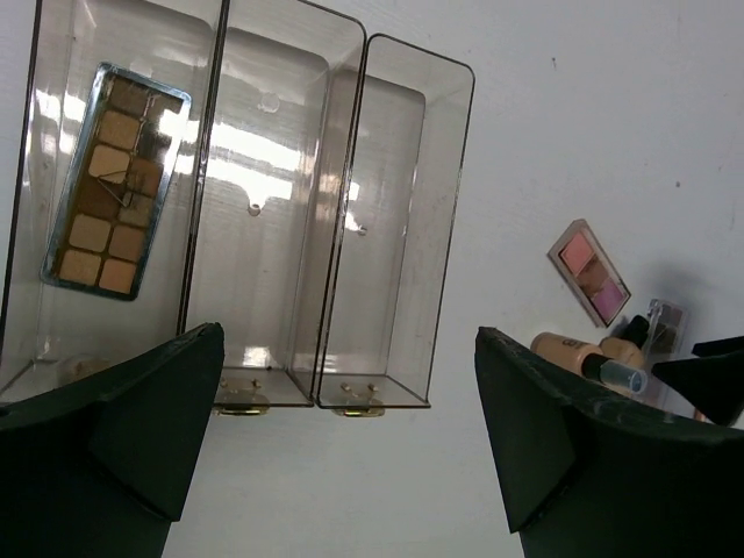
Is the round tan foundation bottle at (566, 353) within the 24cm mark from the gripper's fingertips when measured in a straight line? no
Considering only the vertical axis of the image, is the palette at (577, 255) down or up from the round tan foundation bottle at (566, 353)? up
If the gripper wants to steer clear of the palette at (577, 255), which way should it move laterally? left
